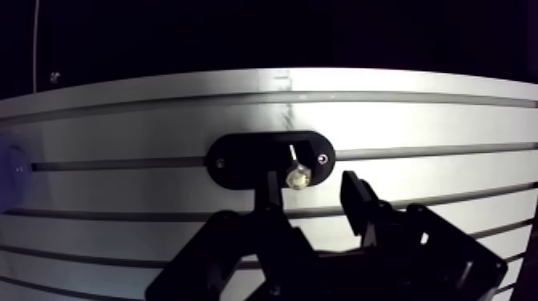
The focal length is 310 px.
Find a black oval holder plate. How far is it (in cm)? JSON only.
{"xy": [245, 154], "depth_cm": 24.4}
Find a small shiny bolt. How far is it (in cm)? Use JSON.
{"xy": [322, 158], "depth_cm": 24.6}
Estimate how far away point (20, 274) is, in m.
0.28
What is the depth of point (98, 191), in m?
0.26
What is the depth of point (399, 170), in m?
0.26
